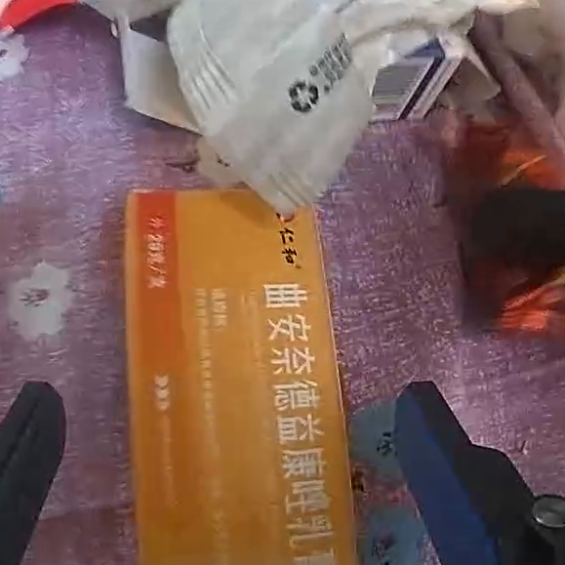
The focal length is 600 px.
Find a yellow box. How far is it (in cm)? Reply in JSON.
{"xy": [243, 495], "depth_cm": 12.4}
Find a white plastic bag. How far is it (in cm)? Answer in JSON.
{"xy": [281, 41], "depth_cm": 11.5}
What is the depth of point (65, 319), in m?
0.15
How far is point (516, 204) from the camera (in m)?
0.14
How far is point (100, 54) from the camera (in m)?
0.19
